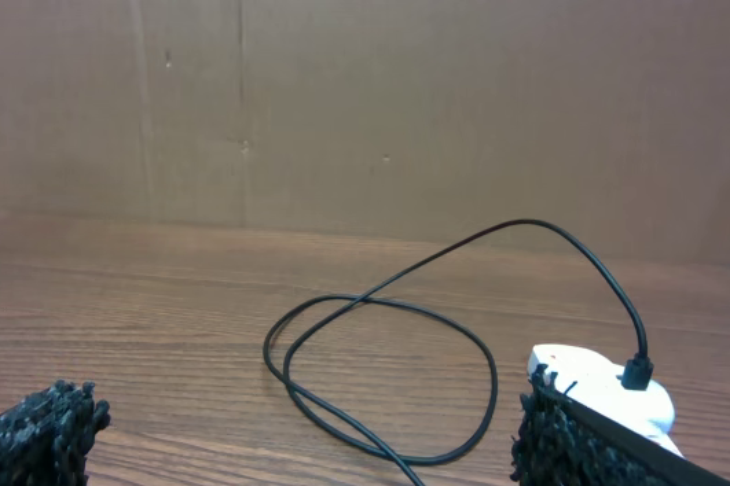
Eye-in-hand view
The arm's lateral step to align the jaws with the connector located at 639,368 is 0.205 m to the right.
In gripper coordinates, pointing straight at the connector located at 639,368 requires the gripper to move down.
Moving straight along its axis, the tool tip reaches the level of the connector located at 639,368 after 0.150 m.
